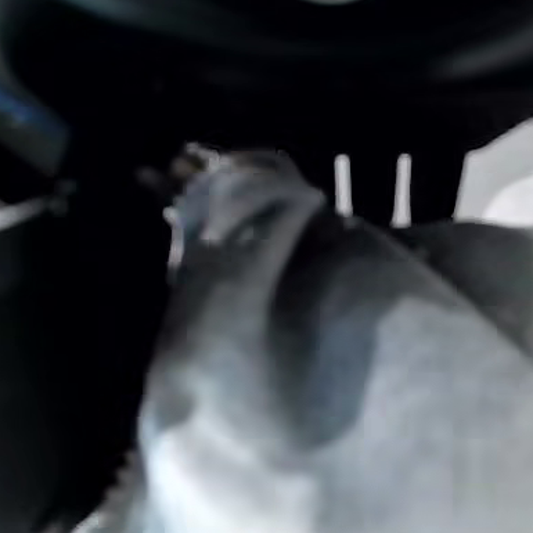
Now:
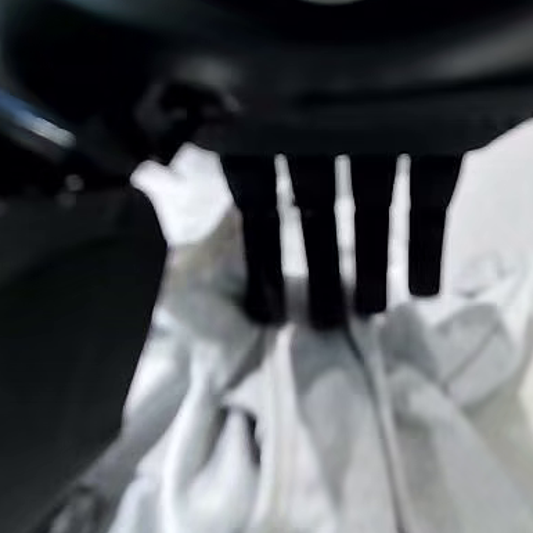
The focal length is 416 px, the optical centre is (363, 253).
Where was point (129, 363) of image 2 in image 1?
on the gripper
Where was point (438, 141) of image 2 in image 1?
on the gripper
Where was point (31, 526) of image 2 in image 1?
on the gripper
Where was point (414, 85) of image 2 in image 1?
on the gripper
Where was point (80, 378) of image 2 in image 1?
on the gripper
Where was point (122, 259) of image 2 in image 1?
on the gripper
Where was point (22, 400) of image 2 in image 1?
on the gripper
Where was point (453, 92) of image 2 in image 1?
on the gripper
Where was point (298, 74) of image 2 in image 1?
on the gripper
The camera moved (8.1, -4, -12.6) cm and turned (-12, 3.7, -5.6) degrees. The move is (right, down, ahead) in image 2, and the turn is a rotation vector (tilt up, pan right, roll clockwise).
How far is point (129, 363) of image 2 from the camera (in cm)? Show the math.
Match in image 1: it moves with the camera, so can't triangulate
Depth by eye ≈ 6.4 cm
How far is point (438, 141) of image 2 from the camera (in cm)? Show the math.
Match in image 1: it moves with the camera, so can't triangulate
Depth by eye ≈ 7.1 cm
